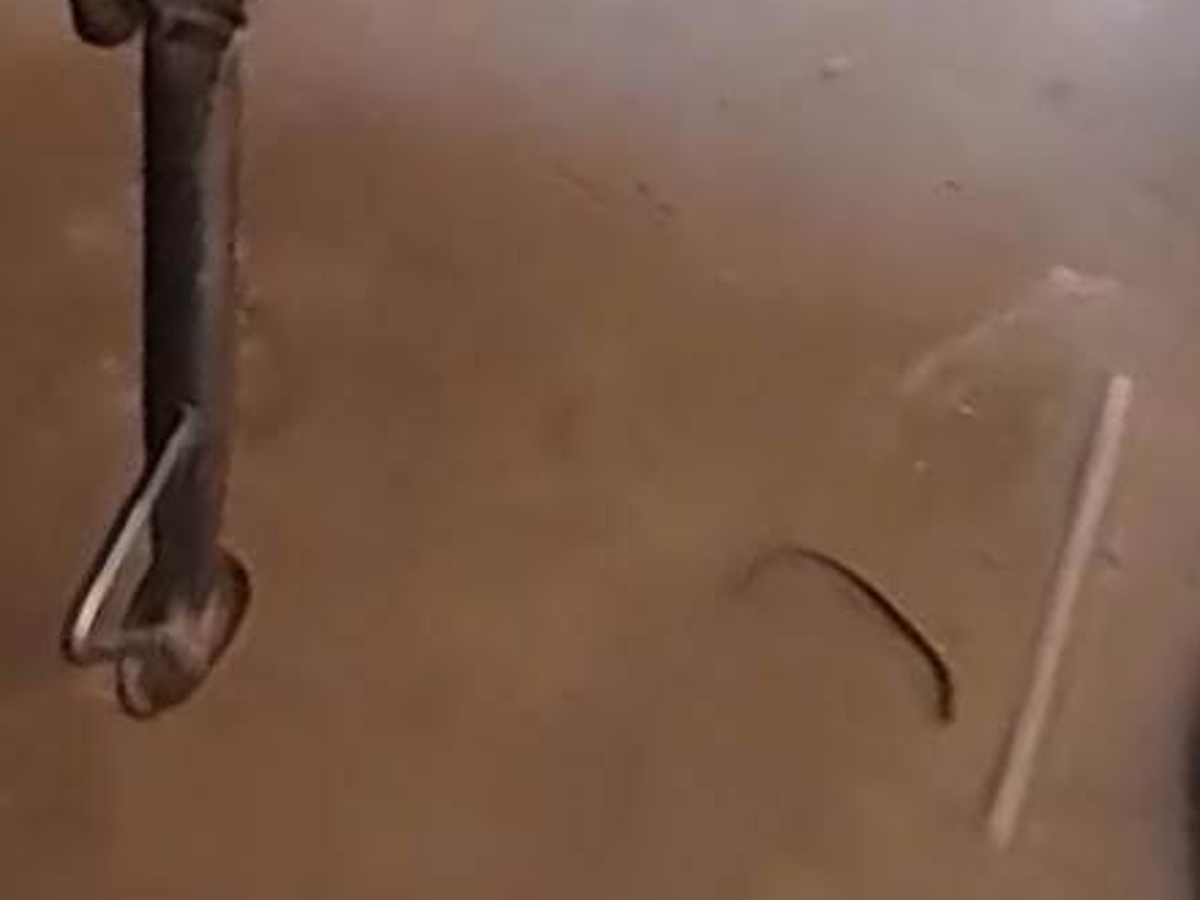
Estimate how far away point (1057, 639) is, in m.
0.564
